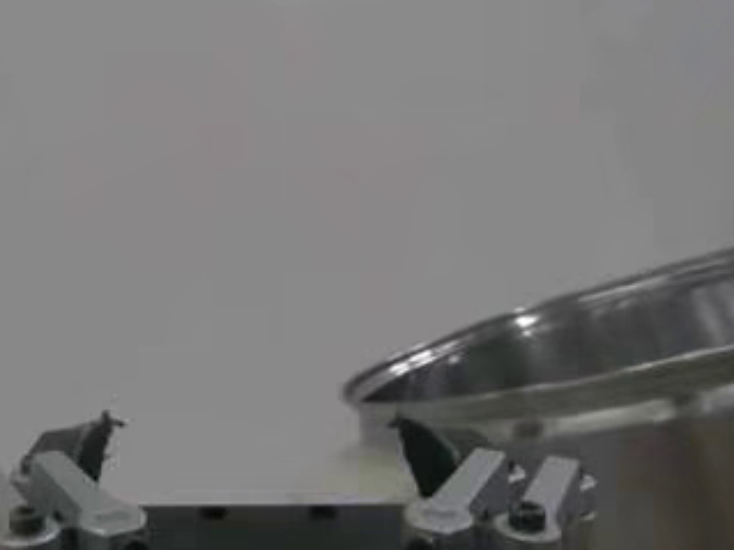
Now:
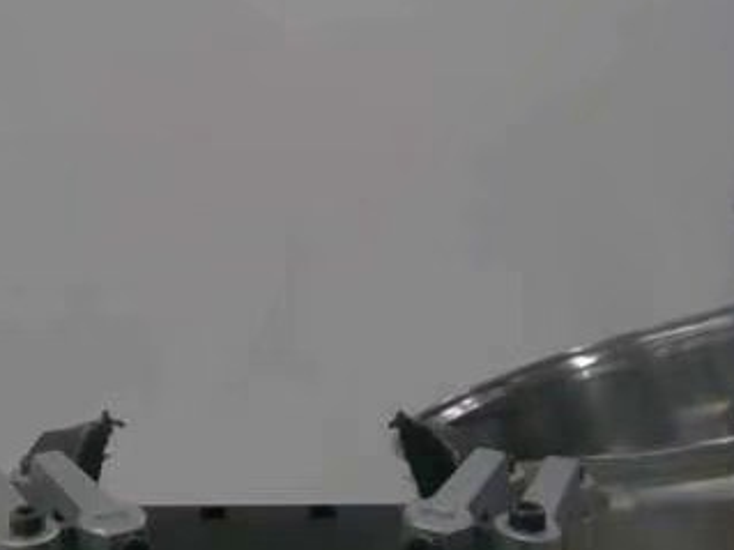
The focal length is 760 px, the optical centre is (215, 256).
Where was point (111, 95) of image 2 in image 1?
[67, 61]
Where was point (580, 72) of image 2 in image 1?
[530, 47]
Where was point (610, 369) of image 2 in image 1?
[552, 328]
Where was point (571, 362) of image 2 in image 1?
[516, 322]
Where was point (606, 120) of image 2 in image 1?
[553, 95]
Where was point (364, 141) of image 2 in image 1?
[319, 111]
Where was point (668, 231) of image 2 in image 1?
[611, 203]
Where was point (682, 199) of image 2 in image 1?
[624, 172]
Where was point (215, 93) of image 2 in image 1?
[172, 60]
